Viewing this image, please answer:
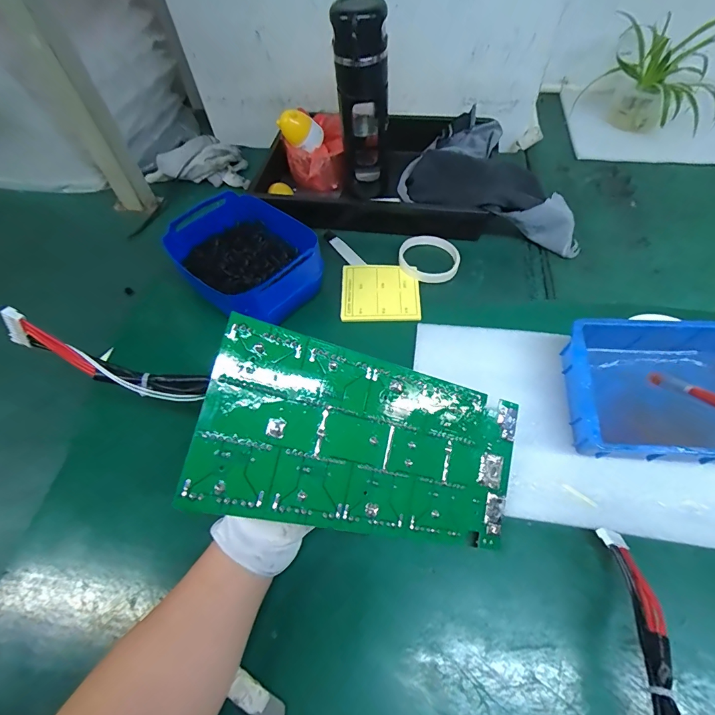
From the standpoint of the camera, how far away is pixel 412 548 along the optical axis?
366mm

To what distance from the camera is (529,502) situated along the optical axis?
0.37 metres

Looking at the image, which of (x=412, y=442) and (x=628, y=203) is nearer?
(x=412, y=442)

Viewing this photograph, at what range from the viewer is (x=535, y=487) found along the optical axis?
379 millimetres

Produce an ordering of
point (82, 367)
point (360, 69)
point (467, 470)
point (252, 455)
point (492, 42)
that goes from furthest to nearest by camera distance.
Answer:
point (492, 42)
point (360, 69)
point (467, 470)
point (82, 367)
point (252, 455)

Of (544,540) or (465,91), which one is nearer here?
(544,540)

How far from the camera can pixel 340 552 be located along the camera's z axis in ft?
1.22

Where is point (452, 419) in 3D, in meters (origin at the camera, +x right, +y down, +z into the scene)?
(0.087, 0.056, 0.352)

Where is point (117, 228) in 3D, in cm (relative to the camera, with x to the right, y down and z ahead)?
(-41.0, -22.1, 66.3)

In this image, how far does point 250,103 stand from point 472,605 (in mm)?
849

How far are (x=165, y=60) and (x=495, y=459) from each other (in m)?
0.94

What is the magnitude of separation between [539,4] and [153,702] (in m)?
0.91

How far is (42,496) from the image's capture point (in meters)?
0.42

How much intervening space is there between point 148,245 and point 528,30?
2.283 feet

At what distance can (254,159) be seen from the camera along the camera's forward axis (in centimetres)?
75.7

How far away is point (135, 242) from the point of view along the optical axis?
0.66 m

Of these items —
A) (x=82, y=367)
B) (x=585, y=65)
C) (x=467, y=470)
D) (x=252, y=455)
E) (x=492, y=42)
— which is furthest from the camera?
(x=585, y=65)

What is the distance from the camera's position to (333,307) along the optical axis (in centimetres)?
52.6

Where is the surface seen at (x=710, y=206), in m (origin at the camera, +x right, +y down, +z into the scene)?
(0.550, -0.235, 0.603)

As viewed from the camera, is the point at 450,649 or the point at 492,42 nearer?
the point at 450,649

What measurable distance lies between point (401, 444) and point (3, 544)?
42.4 cm

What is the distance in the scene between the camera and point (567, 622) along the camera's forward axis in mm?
329

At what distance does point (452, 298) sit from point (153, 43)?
0.75 meters
